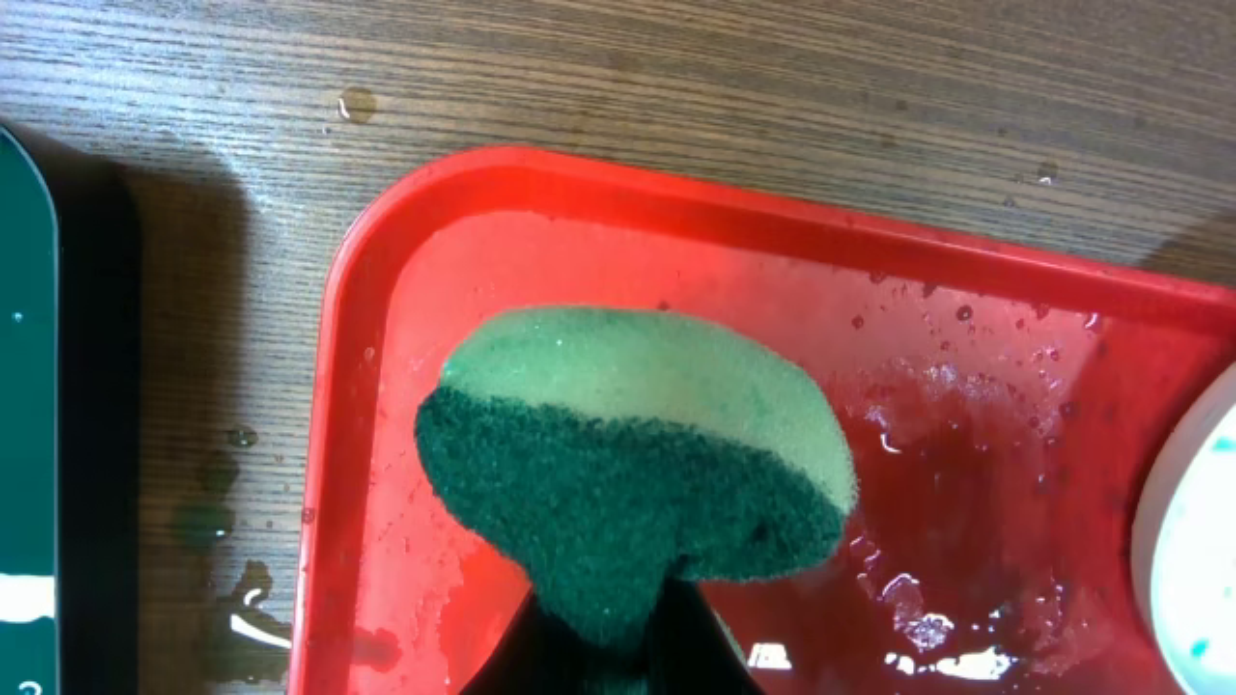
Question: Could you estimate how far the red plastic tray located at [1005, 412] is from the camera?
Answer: 21.1 cm

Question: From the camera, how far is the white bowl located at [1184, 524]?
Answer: 21.7 cm

